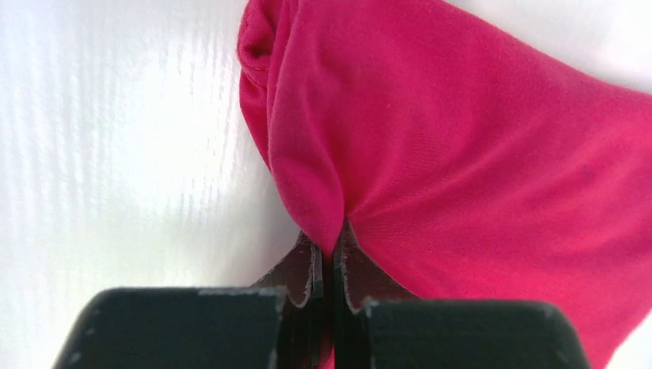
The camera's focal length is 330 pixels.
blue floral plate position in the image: blue floral plate not found
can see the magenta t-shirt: yes
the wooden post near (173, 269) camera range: not in view
